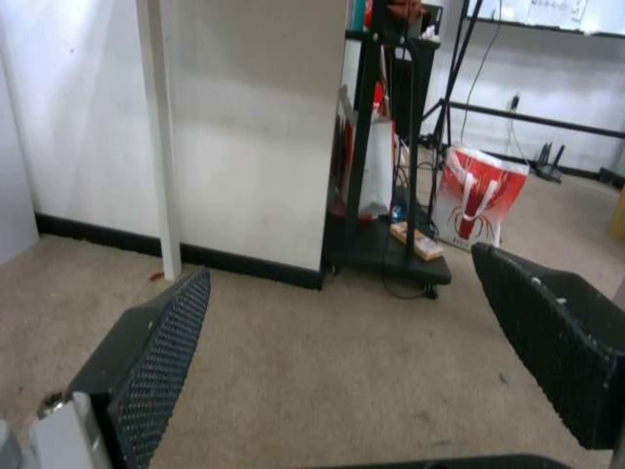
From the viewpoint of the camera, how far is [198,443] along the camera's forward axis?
0.574m

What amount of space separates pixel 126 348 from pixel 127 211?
3.358 ft

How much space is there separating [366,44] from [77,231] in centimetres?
97.0

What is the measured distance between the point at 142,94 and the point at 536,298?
95.4 centimetres

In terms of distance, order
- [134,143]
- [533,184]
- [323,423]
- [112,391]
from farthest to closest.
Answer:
[533,184] > [134,143] > [323,423] > [112,391]

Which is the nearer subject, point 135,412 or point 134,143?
point 135,412

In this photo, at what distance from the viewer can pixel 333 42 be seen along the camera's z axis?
751 millimetres

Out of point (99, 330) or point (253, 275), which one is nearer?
point (99, 330)

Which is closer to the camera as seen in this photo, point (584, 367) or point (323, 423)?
point (584, 367)

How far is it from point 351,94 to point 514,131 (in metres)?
2.082

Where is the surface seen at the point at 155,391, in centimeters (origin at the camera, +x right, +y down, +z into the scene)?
(-3.8, 2.8, 7.8)

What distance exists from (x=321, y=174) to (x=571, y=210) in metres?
1.942

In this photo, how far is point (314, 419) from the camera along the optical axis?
2.103ft

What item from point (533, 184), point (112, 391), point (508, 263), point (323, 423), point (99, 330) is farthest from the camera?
point (533, 184)

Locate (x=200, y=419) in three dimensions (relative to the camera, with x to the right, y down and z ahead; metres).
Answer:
(-0.215, 0.258, 0.608)

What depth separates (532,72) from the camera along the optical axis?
8.308 feet

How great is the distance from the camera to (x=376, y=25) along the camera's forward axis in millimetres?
838

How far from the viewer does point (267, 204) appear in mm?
901

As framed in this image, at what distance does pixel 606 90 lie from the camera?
2.519 m

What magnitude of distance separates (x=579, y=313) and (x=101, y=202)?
3.706ft

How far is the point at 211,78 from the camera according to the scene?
802mm

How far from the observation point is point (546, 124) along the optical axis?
2417 mm

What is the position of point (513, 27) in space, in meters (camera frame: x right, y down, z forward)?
(1.567, -1.244, 2.446)
